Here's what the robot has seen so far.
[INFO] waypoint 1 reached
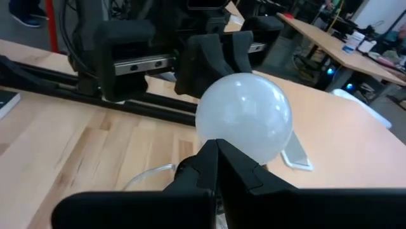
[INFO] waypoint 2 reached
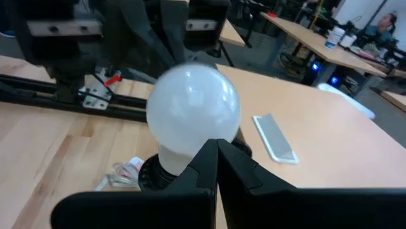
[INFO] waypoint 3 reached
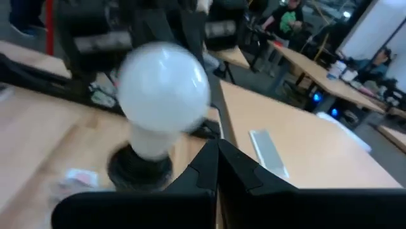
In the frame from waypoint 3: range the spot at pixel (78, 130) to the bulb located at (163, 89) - 399 mm
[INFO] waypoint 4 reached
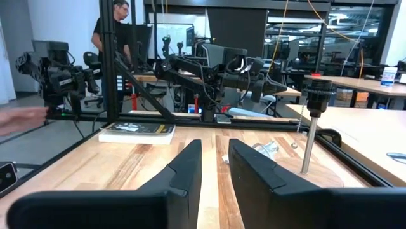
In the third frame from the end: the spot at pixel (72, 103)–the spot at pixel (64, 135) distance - 86 mm
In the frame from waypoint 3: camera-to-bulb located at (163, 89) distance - 112 mm
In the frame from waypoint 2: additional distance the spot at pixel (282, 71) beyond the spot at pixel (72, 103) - 2969 mm
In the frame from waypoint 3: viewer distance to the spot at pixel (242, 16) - 235 mm
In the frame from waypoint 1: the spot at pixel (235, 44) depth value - 180 mm
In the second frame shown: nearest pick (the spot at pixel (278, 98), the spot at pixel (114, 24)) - the spot at pixel (114, 24)
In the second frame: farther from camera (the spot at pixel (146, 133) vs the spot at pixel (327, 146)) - the spot at pixel (327, 146)
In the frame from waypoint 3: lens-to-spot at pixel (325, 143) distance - 856 mm
